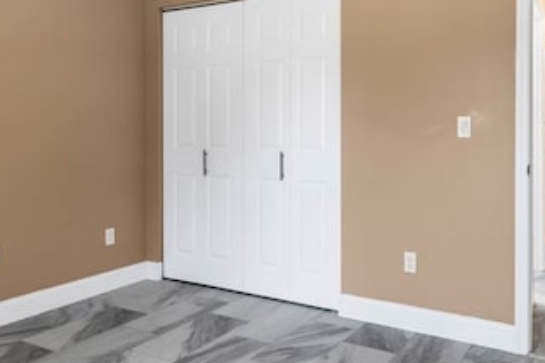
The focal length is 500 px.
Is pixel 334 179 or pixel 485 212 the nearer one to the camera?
pixel 485 212

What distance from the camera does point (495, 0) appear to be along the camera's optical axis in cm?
260

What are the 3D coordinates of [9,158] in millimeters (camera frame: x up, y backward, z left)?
(159, -3297, 1615)

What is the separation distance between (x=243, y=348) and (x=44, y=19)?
2459 millimetres

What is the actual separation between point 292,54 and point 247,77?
416 mm

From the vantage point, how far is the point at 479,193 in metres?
2.76

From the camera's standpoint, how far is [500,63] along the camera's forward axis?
103 inches

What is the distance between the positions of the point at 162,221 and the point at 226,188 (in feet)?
2.29

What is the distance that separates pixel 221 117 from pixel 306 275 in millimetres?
1318

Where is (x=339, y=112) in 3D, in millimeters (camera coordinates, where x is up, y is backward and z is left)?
(462, -3234, -446)

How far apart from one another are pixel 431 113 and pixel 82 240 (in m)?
2.58

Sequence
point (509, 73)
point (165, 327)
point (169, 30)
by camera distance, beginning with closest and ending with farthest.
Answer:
point (509, 73) < point (165, 327) < point (169, 30)

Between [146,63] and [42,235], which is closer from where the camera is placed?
[42,235]

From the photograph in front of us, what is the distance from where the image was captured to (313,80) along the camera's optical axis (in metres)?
3.34

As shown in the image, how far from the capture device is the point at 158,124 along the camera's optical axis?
4169 mm

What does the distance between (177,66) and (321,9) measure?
1.34 metres

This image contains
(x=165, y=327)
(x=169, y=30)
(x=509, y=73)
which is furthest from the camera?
(x=169, y=30)

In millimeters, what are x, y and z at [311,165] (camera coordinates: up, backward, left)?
(117, -3414, -277)

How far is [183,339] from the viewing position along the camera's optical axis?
3057 mm

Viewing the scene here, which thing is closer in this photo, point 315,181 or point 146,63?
point 315,181

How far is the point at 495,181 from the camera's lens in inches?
107

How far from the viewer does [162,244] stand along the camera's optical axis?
13.9 feet

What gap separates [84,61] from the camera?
3701mm
